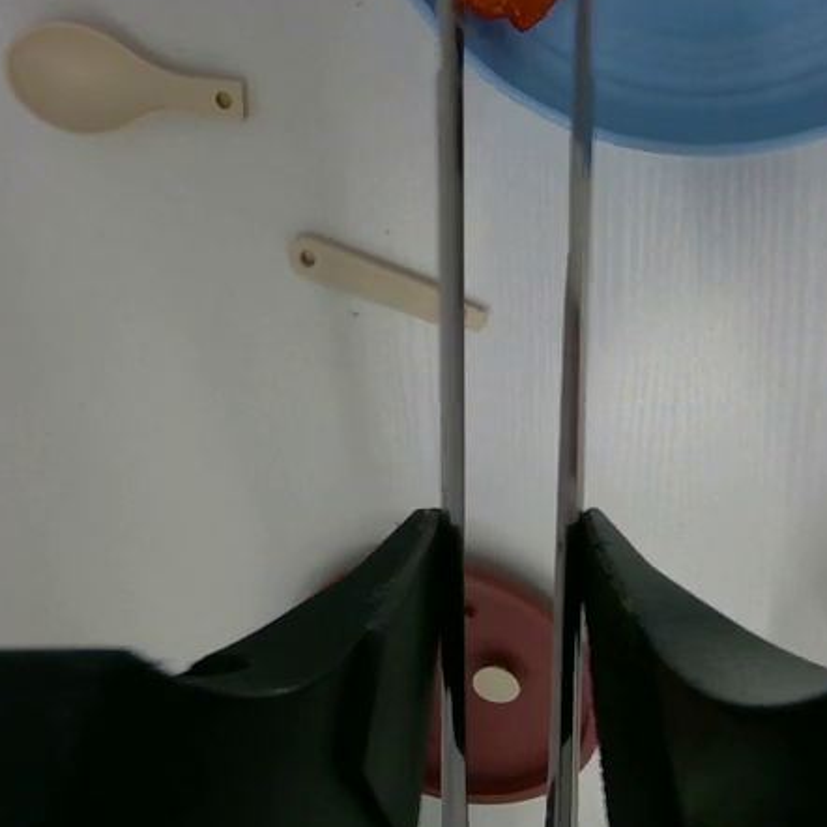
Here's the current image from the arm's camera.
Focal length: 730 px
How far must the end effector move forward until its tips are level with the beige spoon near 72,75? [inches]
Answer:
6.2 inches.
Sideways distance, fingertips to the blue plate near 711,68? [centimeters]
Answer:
Right by 5.6 centimeters.
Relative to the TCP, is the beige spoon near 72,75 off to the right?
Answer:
No.
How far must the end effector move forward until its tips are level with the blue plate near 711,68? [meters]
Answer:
0.128 meters.
